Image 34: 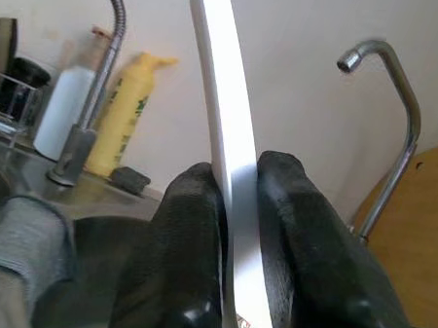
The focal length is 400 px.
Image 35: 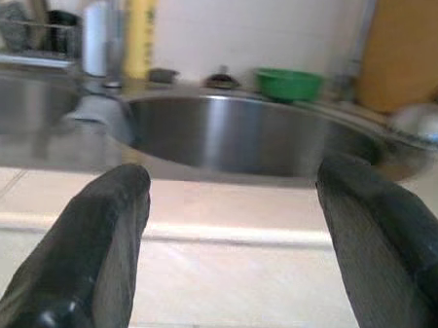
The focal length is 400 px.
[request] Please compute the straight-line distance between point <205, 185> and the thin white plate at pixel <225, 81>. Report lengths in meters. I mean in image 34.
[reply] 0.026m.
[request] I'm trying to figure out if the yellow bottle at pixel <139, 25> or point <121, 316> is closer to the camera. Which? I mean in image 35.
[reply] Point <121, 316>.
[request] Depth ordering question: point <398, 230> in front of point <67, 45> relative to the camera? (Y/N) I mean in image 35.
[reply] Y.
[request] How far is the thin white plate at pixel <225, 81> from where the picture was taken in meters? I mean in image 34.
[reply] 0.094m.
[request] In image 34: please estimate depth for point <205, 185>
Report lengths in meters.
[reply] 0.086m.
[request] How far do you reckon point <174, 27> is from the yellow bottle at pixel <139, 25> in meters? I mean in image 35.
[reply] 0.076m.
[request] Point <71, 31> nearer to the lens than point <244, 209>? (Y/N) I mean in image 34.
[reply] N.
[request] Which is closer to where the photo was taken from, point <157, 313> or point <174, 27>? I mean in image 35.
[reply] Point <157, 313>.
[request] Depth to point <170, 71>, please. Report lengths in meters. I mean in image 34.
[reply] 0.588m.
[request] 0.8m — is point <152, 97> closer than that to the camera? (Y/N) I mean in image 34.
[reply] Y.
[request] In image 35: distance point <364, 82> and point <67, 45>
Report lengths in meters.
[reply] 0.546m.
